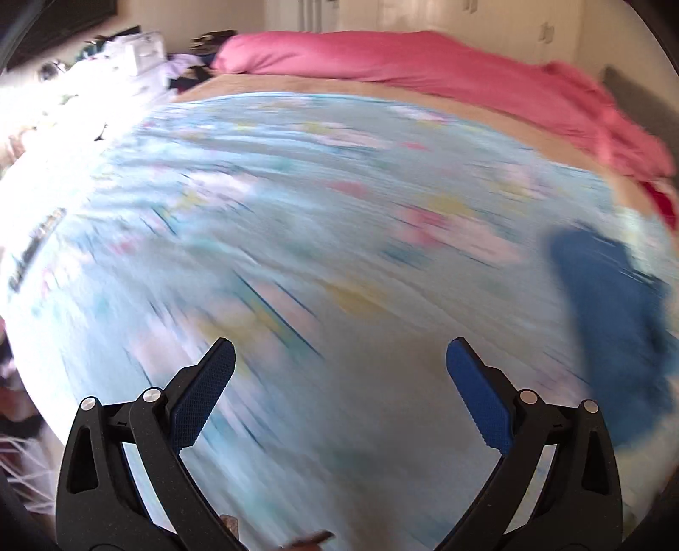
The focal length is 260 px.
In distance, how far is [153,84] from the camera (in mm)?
869

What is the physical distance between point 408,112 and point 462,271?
323 mm

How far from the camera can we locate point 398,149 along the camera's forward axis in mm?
281

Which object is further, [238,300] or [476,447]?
[238,300]

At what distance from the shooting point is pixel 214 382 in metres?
0.086

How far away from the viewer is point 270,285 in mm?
164

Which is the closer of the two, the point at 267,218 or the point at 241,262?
the point at 241,262

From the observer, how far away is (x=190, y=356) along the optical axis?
13.0 centimetres

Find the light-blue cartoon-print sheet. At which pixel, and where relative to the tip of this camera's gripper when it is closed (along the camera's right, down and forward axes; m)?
(318,254), offset (-0.014, -0.046, 0.054)

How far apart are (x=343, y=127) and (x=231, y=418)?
0.337m

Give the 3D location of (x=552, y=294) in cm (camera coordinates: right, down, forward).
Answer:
(18.2, 2.1, 16.8)

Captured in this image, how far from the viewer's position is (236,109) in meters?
0.366

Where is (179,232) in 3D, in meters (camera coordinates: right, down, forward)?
(-0.140, -0.034, 0.196)

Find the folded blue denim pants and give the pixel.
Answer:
(611, 322)

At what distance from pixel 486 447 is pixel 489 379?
0.076 metres

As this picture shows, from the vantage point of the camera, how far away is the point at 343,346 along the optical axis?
0.142 m

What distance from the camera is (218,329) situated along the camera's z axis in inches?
5.57

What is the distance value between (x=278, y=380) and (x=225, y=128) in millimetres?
351

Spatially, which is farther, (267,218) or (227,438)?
(267,218)

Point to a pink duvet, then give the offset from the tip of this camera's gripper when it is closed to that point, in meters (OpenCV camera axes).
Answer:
(425, 64), offset (0.205, -0.528, 0.324)
